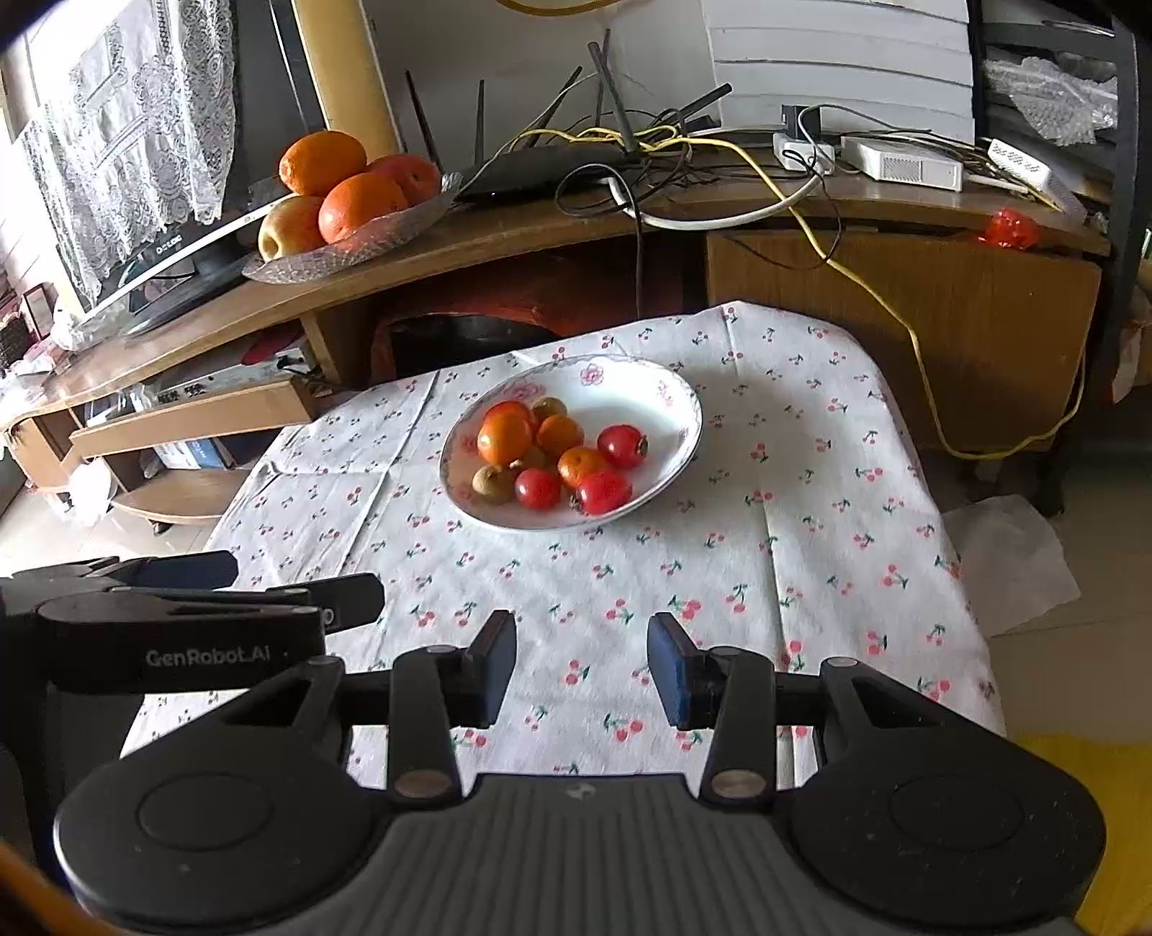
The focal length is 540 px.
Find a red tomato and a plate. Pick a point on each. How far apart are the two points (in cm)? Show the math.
Red tomato: pixel (621, 443), depth ≈ 34.5 cm
Plate: pixel (602, 391), depth ≈ 41.6 cm
Offset in the image plane ≈ 5.0 cm
Depth offset = 41.6 − 34.5 = 7.1 cm
Distance = √(offset in the image plane² + depth offset²) = √(5.0² + 7.1²) = 8.7 cm
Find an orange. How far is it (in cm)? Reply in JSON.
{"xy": [325, 157], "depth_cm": 41.1}
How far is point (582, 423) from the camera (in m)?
0.41
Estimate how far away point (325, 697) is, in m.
0.07
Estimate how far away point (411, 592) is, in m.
0.34
